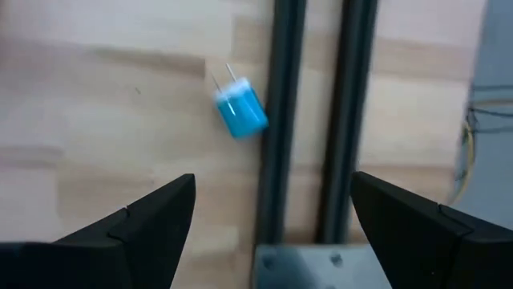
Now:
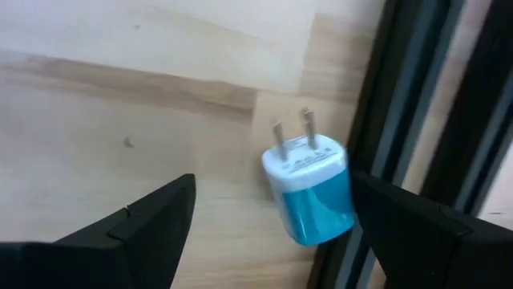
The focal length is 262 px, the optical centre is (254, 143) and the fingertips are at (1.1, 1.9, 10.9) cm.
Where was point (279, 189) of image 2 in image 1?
[217, 105]
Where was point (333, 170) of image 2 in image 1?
[243, 90]
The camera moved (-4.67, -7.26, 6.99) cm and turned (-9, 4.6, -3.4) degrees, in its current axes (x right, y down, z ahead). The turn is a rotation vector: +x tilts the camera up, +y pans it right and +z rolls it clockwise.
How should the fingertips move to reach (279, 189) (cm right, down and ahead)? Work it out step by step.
Same point in image 1: (217, 105)
Lens distortion: small
With the camera's turn undone = (217, 105) rotated by (9, -4.6, 3.4) degrees = (197, 58)
Disparity in y = 58 - 189 = -131 px
Pixels from centre = 58 - 143 = -85 px
Depth = (focal length * move down - pixels from centre * move ahead) / disparity = (262 * (-7.26) - (-85) * 6.99) / (-131) = (-1902.12 - (-594.15)) / (-131) = -1307.97 / (-131) = 10.0 cm
Right of the camera = (x - centre x) * depth / focal length = (279 - 254) * 10.0 / 262 = 1.0 cm
Down from the camera = (y - centre y) * depth / focal length = (189 - 143) * 10.0 / 262 = 1.8 cm
From the fingertips = (right, down, depth) - fingertips = (1.0, 1.8, 10.0) - (1.1, 1.9, 10.9) = (-0.1, -0.1, -0.9) cm
Is that point where the fingertips would close? yes
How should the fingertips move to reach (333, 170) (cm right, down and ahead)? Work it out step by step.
Same point in image 1: (243, 90)
Lens distortion: small
With the camera's turn undone = (243, 90) rotated by (9, -4.6, 3.4) degrees = (225, 44)
Disparity in y = 44 - 170 = -126 px
Pixels from centre = 44 - 143 = -99 px
Depth = (focal length * move down - pixels from centre * move ahead) / disparity = (262 * (-7.26) - (-99) * 6.99) / (-126) = (-1902.12 - (-692.01)) / (-126) = -1210.11 / (-126) = 9.6 cm
Right of the camera = (x - centre x) * depth / focal length = (333 - 254) * 9.6 / 262 = 2.9 cm
Down from the camera = (y - centre y) * depth / focal length = (170 - 143) * 9.6 / 262 = 1.0 cm
From the fingertips = (right, down, depth) - fingertips = (2.9, 1.0, 9.6) - (1.1, 1.9, 10.9) = (1.8, -0.9, -1.3) cm
Is that point where the fingertips would close? maybe
